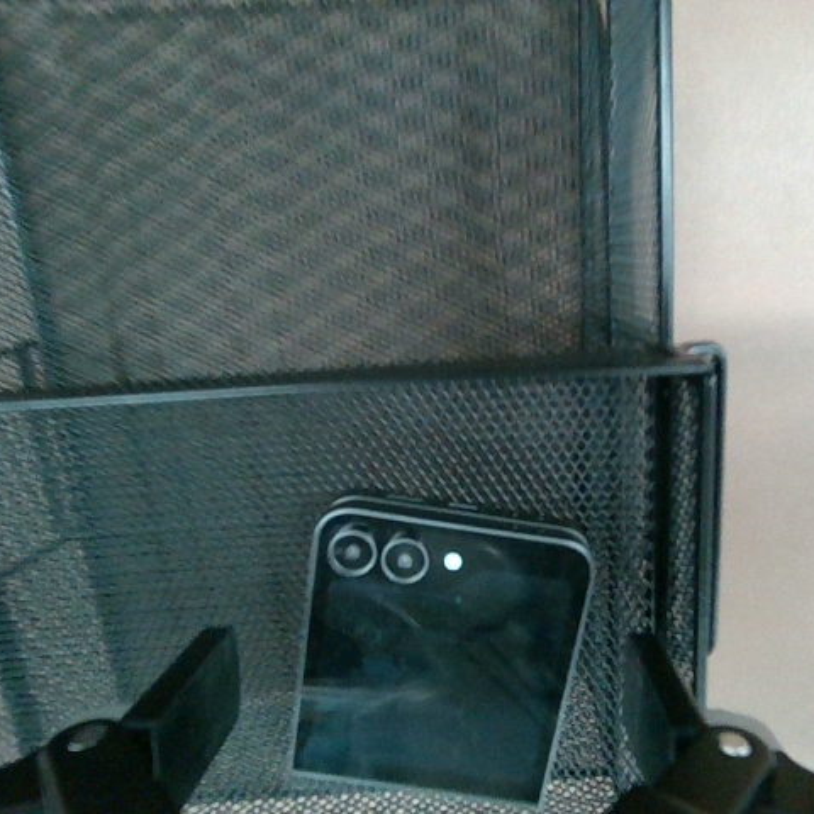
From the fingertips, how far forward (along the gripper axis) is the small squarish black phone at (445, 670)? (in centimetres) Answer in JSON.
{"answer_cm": 1.9}
